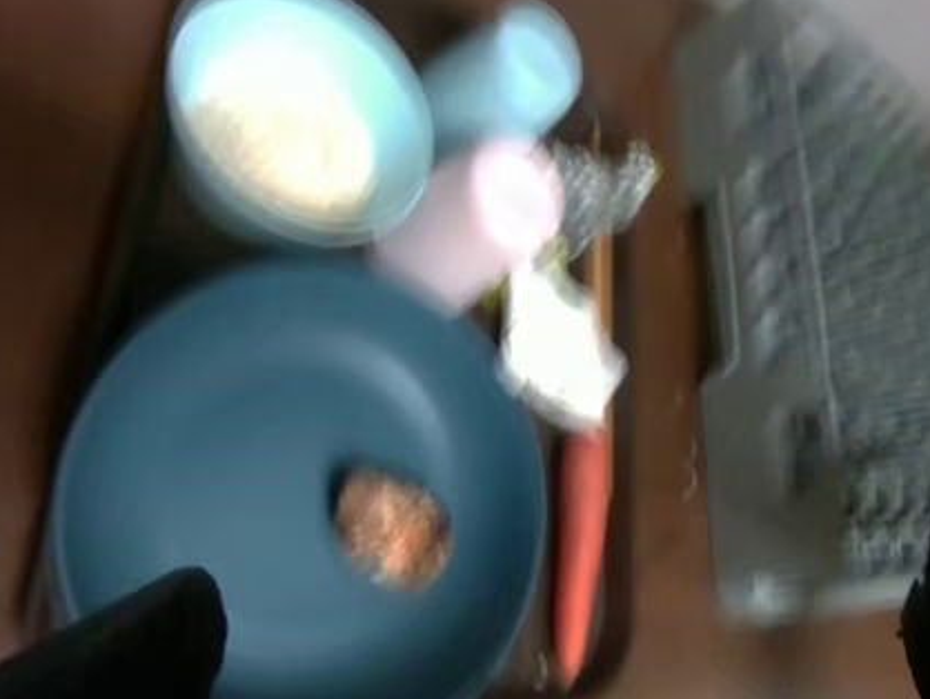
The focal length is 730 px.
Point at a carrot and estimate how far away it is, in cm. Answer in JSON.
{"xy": [588, 473], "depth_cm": 41.1}
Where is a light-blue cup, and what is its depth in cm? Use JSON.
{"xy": [503, 76], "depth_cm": 36.3}
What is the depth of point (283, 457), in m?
0.323
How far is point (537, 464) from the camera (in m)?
0.354
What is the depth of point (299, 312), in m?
0.324
